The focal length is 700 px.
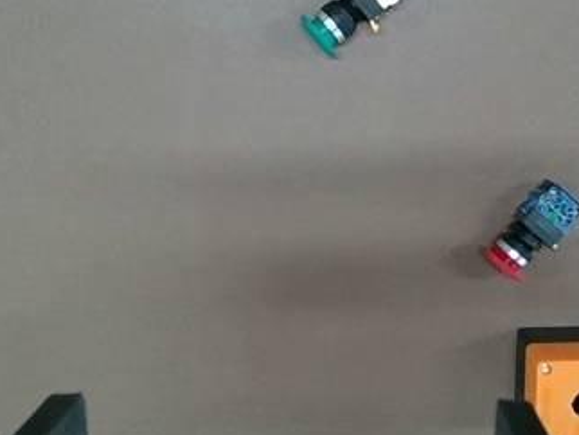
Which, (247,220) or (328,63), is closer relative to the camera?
(328,63)

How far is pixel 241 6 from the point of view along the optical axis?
0.523 m

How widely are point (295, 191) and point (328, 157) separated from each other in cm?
3.8

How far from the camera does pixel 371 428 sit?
1.985ft

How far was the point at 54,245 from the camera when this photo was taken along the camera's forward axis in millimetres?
584

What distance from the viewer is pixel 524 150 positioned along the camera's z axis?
53.5 centimetres

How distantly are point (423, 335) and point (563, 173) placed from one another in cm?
17.5

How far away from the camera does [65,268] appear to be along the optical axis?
0.588m

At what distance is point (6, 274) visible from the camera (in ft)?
1.945

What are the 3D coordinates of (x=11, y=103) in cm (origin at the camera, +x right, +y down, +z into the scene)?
(-21.7, -9.1, 55.6)

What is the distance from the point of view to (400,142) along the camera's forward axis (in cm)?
54.2

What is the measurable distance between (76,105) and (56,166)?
0.052 meters

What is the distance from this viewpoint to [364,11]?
0.493m

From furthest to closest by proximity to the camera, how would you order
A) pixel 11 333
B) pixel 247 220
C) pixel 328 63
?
1. pixel 11 333
2. pixel 247 220
3. pixel 328 63

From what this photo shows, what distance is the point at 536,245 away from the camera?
0.529 meters

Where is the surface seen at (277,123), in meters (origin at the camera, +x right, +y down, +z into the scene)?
(-0.008, -0.075, 0.544)

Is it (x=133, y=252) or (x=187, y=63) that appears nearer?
(x=187, y=63)

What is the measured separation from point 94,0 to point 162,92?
0.086m

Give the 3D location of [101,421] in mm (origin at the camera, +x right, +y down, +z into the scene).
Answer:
(-159, 172, 620)

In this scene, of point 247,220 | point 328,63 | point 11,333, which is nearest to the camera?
point 328,63

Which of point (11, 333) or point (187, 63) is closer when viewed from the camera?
point (187, 63)

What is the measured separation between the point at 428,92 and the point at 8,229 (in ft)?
1.166

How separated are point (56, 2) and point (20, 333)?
274 mm
